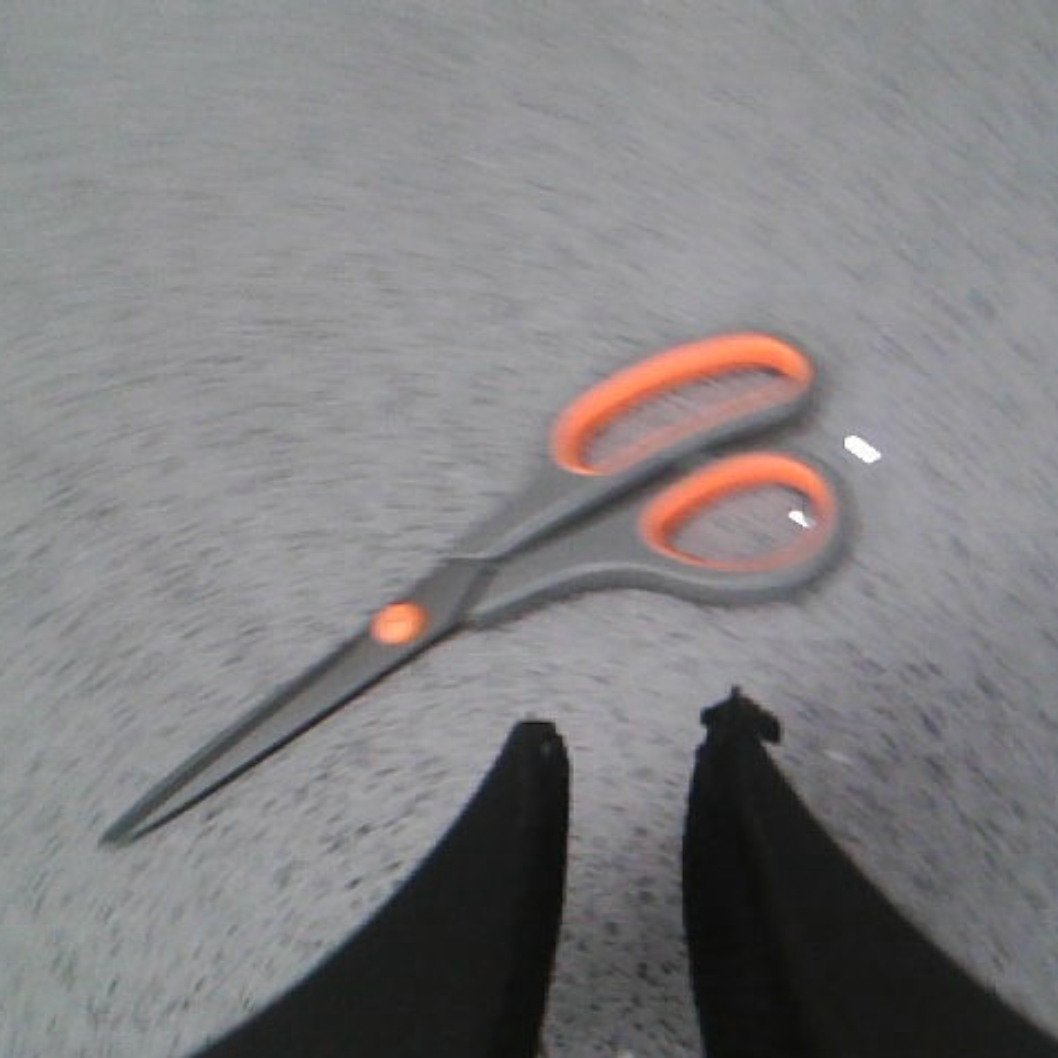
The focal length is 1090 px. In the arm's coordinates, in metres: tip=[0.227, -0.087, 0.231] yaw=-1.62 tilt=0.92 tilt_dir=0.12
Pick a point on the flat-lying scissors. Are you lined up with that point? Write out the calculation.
Flat-lying scissors: at (565, 545)
Going straight down, the gripper lands at: (733, 964)
Offset right in the image ~ -0.037 m
Offset up in the image ~ 0.092 m
Image right, in the arm's axes = (cos(yaw), sin(yaw)) = (cos(-1.62), sin(-1.62)) = (-0.049, -0.999)
Image up, in the arm's axes = (-sin(yaw), cos(yaw)) = (0.999, -0.049)
Move = offset right * image right + offset up * image up = -0.037 * (-0.049, -0.999) + 0.092 * (0.999, -0.049) = (0.094, 0.032) m
Target = tip + move = (0.227, -0.087) + (0.094, 0.032) = (0.321, -0.055) m
Length of the move = sqrt(0.094**2 + 0.032**2) = 0.099 m
Lined up (within 0.02 m)? 0.099 >= 0.02, so no
